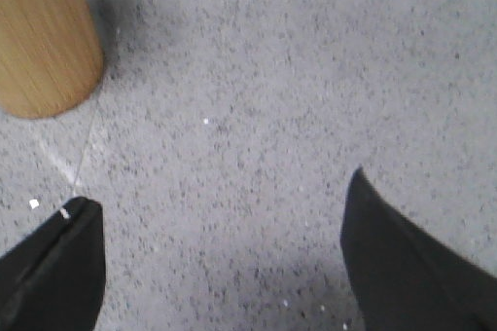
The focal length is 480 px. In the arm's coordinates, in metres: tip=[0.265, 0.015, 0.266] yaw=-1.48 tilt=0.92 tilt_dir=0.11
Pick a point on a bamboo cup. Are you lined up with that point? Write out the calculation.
Bamboo cup: at (5, 6)
Spot straight below the gripper: (232, 319)
Gap right in the image ≈ -0.100 m
Gap up in the image ≈ 0.120 m
Image right, in the arm's axes = (cos(yaw), sin(yaw)) = (cos(-1.48), sin(-1.48)) = (0.091, -0.996)
Image up, in the arm's axes = (-sin(yaw), cos(yaw)) = (0.996, 0.091)
Move = gap right * image right + gap up * image up = -0.100 * (0.091, -0.996) + 0.120 * (0.996, 0.091) = (0.110, 0.111) m
Goal = tip + move = (0.265, 0.015) + (0.110, 0.111) = (0.375, 0.126) m
Length of the move = sqrt(0.110^2 + 0.111^2) = 0.156 m
Lined up (within 0.02 m)? 0.156 >= 0.02, so no
